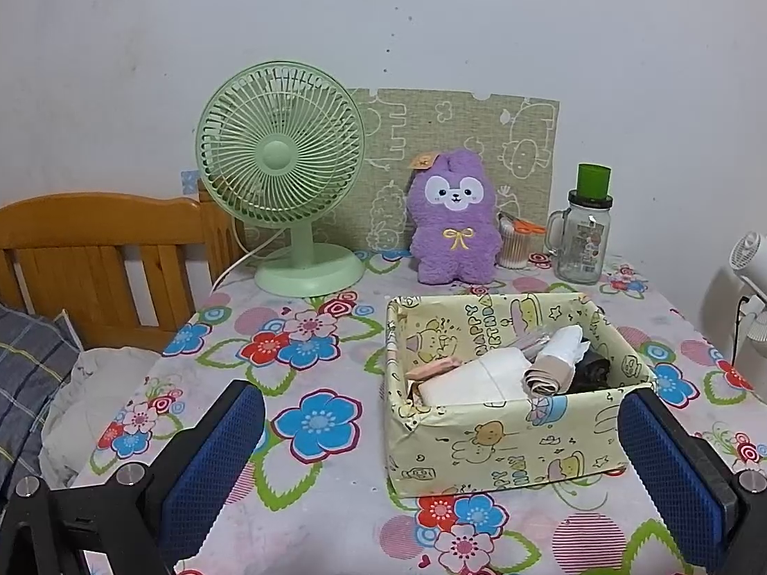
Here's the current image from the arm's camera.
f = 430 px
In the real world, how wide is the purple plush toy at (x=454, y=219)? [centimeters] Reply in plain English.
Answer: Close to 13.3 centimetres.
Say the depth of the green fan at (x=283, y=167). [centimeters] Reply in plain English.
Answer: It's about 46.9 centimetres away.
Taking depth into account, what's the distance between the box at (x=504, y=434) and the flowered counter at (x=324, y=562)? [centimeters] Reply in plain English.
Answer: Approximately 15.4 centimetres.
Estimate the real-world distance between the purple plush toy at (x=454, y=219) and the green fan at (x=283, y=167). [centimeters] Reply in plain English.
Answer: About 26.6 centimetres apart.
